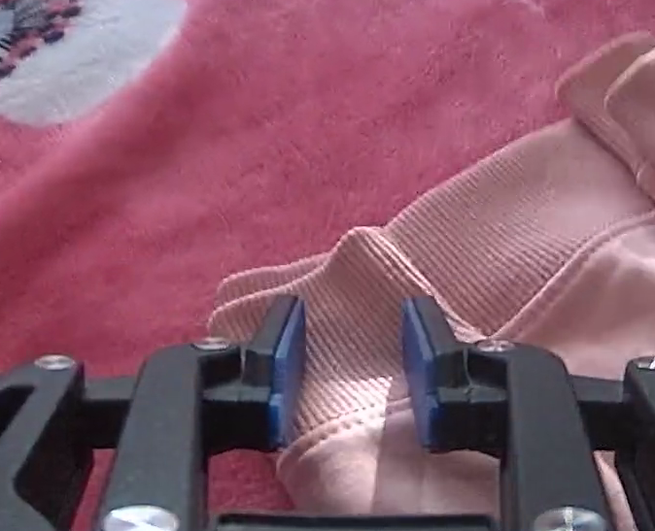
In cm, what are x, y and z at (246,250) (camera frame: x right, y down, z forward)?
(-2.2, -0.4, 19.7)

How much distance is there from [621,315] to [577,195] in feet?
0.14

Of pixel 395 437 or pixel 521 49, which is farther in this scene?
pixel 521 49

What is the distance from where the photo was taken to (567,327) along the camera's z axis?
0.16 metres

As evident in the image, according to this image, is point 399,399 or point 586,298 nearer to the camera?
point 399,399

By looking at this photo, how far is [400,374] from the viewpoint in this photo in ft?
0.49

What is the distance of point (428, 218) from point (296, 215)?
38mm

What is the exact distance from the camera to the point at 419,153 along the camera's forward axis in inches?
8.52

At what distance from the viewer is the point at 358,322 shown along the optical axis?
156 millimetres

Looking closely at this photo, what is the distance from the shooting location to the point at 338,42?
0.846 feet

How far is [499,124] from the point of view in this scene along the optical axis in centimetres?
22.2

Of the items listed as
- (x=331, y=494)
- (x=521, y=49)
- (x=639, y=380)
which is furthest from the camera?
(x=521, y=49)

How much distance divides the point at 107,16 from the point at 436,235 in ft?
0.63

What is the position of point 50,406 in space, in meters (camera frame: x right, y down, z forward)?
(-0.035, 0.019, 0.087)

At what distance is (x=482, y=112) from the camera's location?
226 millimetres

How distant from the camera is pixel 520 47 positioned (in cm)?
24.8

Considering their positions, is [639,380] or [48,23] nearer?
[639,380]

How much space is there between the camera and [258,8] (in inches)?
10.81

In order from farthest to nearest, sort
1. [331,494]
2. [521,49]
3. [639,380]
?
[521,49] → [331,494] → [639,380]

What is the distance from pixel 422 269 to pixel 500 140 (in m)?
0.06

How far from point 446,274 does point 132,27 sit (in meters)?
0.18

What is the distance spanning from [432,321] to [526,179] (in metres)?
0.08

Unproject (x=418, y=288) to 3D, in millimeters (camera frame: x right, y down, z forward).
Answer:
(20, 5, 158)
